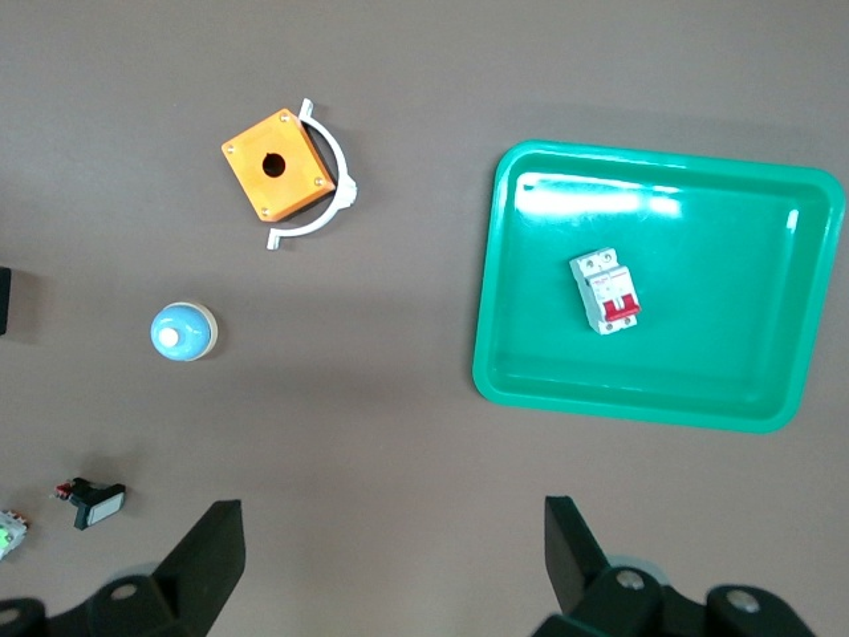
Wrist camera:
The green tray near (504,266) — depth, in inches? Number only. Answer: 20.5
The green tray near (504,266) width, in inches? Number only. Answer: 13.1
